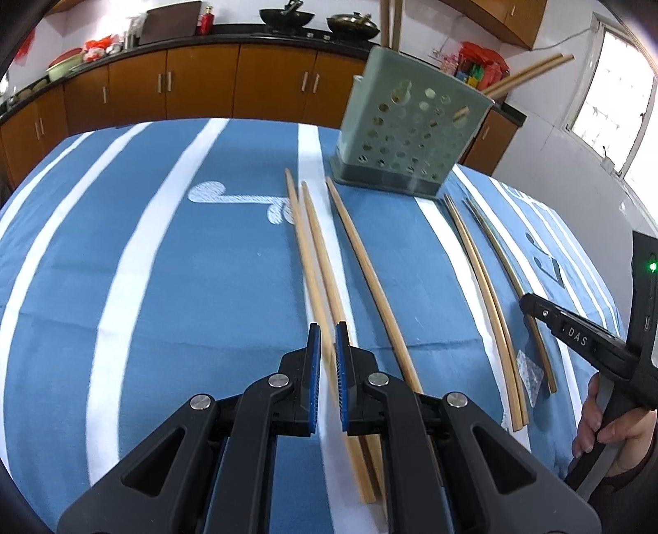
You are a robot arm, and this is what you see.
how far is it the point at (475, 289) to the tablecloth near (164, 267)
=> 243 millimeters
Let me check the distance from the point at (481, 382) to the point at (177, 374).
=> 188 millimeters
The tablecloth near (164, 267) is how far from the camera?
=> 140 millimeters
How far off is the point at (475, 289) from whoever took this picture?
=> 196 millimeters
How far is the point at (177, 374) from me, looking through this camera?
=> 104 millimeters
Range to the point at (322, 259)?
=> 175 millimeters
